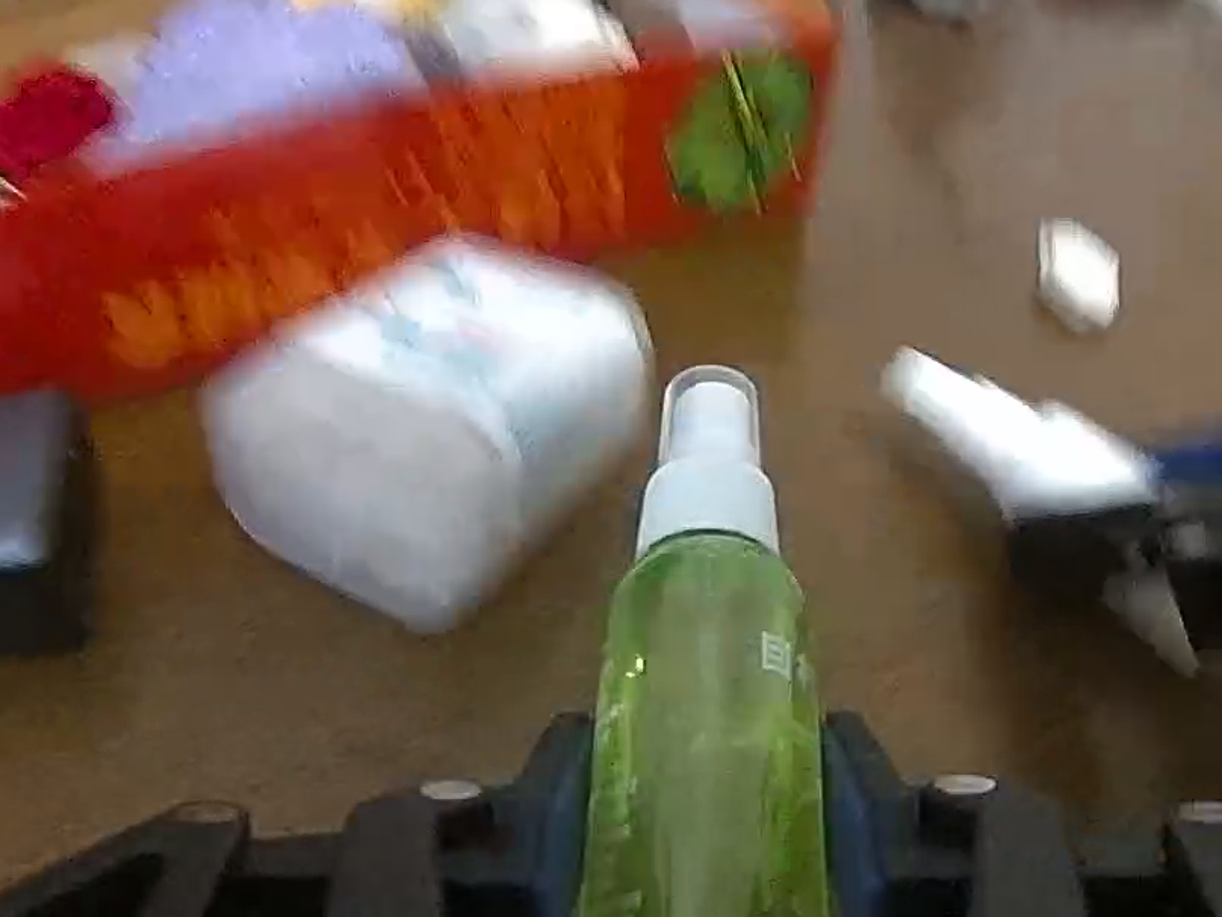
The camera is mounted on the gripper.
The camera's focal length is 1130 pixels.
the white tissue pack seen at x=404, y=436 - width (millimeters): 90
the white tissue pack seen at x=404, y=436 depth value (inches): 8.1
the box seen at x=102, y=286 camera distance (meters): 0.242
